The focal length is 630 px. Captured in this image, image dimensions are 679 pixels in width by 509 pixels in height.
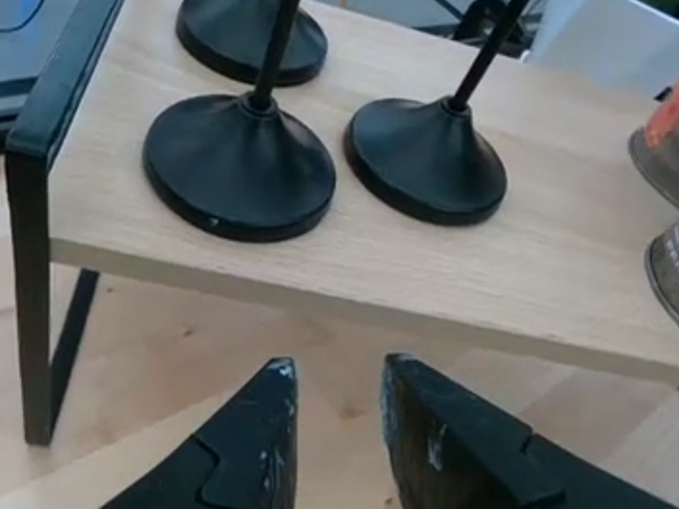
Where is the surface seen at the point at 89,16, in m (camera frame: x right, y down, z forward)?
(-0.085, -0.081, 0.206)

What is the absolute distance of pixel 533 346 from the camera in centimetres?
22.5

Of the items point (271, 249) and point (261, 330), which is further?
point (261, 330)

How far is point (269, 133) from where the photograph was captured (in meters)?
0.21

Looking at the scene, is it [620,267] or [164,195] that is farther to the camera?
[620,267]

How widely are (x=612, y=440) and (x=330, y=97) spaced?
0.930 feet

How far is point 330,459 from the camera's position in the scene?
1.075 ft

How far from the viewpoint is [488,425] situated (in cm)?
7.8

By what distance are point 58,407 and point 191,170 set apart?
0.16 m

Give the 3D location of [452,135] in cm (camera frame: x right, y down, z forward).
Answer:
(4.2, -4.5, 24.4)

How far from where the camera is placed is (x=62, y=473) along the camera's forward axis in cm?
27.5

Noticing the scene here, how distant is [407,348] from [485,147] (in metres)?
0.17

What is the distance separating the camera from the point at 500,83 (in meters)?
0.34

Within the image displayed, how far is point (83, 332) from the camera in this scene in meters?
0.33

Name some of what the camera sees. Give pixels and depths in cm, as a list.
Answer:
- wooden shelf (525, 282): 23.9 cm

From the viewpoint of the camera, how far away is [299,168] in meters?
0.22

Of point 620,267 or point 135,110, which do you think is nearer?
point 135,110

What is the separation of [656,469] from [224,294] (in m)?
0.33
